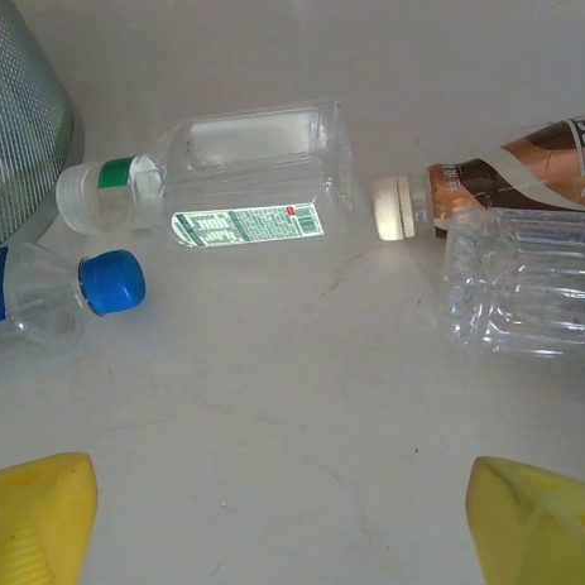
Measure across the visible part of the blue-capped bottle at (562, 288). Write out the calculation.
Actual span ≈ 5.7 cm
Edge pixels: (560, 356), (566, 212)
Span in the image = √((566 − 560)² + (356 − 212)²) = 144 px
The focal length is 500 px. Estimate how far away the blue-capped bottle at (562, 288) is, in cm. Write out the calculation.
Distance = focal length × actual span ÷ span in the image = 500 × 5.7 ÷ 144 = 19.8 cm
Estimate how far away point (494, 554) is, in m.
0.08
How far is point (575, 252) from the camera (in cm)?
18.6
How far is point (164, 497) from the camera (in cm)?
23.2
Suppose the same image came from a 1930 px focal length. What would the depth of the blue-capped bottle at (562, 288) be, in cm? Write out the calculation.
Distance = focal length × actual span ÷ span in the image = 1930 × 5.7 ÷ 144 = 76.4 cm
